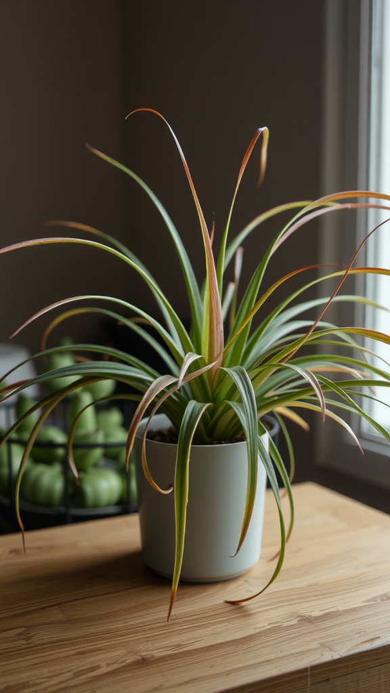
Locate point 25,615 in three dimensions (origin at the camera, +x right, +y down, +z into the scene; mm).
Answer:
(-165, 261, 635)

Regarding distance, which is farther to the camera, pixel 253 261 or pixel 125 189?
pixel 125 189

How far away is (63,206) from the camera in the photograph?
8.71ft

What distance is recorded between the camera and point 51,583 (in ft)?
2.31

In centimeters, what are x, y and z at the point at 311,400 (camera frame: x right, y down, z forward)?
(13, 6, 71)

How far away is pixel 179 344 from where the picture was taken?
0.76 meters

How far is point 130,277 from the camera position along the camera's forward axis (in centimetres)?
272

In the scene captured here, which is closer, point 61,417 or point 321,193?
point 321,193

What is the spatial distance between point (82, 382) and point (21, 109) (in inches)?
85.6

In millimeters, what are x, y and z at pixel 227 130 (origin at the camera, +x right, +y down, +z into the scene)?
(90, -590, 1790)

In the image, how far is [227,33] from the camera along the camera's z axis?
5.77ft

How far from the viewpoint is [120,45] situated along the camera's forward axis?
2658mm

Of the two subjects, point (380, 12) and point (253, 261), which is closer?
point (380, 12)

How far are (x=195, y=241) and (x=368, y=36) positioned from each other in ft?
2.86

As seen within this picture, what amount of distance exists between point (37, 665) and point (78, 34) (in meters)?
2.59

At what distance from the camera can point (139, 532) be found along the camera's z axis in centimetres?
82

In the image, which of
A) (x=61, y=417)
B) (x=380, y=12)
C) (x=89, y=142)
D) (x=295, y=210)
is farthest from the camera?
(x=89, y=142)

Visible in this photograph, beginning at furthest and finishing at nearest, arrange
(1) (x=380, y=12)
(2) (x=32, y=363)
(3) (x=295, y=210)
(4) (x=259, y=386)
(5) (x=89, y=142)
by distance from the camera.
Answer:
(5) (x=89, y=142) > (2) (x=32, y=363) > (3) (x=295, y=210) > (1) (x=380, y=12) > (4) (x=259, y=386)

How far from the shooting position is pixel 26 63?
2.54 metres

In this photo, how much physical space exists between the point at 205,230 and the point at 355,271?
15cm

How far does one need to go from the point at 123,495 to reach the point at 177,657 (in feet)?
1.69

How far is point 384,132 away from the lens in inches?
50.1

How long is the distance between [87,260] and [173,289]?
0.59 meters
